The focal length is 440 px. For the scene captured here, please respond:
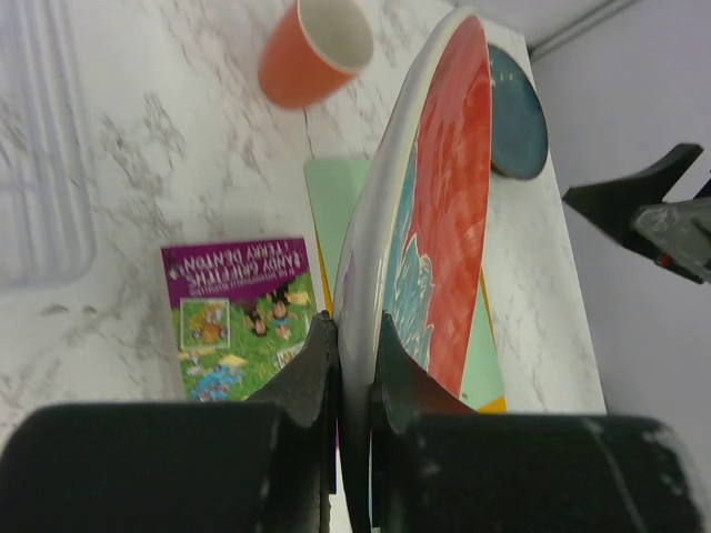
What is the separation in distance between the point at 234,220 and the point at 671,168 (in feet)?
1.24

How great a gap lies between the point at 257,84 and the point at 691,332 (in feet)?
2.49

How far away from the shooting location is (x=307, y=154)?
1.492 feet

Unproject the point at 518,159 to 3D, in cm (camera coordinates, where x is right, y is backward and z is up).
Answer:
(24.4, -67.7, 17.0)

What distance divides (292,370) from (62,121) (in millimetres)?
338

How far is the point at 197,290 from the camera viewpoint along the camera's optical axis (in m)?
0.34

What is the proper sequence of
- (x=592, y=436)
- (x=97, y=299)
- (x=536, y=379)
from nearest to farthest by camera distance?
(x=592, y=436), (x=97, y=299), (x=536, y=379)

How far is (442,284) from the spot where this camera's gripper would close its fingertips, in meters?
0.10

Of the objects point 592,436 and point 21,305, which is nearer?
point 592,436

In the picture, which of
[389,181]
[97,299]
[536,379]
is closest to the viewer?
[389,181]

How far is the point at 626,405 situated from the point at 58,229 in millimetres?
902

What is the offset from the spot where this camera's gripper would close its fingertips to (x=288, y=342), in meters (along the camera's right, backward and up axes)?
(-0.062, -0.230, -0.046)

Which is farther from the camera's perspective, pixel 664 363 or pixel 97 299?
pixel 664 363

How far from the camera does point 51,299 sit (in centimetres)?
30.1

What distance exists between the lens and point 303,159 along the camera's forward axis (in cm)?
45.1

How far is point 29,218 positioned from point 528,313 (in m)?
0.60

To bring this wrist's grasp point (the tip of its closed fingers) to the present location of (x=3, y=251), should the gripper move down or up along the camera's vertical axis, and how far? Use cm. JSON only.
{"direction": "up", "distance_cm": 3.0}

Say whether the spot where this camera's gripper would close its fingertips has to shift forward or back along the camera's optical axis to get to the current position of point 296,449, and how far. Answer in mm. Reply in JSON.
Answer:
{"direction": "back", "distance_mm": 105}

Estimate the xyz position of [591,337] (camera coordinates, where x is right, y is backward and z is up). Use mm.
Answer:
(440, -827, -132)

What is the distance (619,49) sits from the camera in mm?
740

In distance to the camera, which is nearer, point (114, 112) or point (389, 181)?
point (389, 181)

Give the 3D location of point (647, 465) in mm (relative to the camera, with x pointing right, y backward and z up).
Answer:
(21, -31, -14)

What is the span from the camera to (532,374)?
633mm

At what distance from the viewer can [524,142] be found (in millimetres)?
696

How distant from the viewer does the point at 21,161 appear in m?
0.30

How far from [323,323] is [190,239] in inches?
10.83

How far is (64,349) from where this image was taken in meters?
0.30
